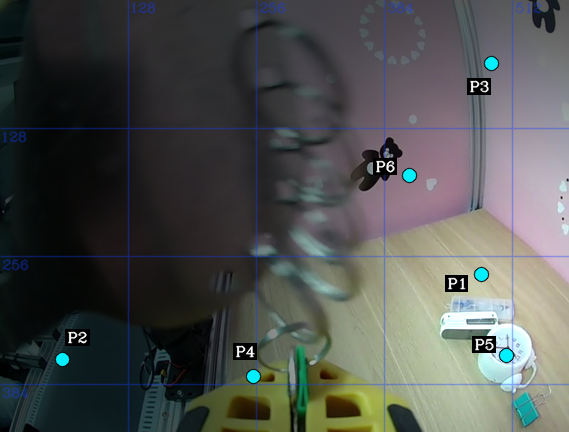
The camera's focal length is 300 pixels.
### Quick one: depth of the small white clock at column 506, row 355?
31.6 centimetres

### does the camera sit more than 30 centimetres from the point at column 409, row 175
Yep

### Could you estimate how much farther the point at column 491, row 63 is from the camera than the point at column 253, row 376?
44.9 centimetres

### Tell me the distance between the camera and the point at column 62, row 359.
47.3 centimetres

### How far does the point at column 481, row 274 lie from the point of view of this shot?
51.2 centimetres

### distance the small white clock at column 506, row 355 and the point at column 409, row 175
51.2 centimetres

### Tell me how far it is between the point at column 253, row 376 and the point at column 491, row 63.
80.7 centimetres

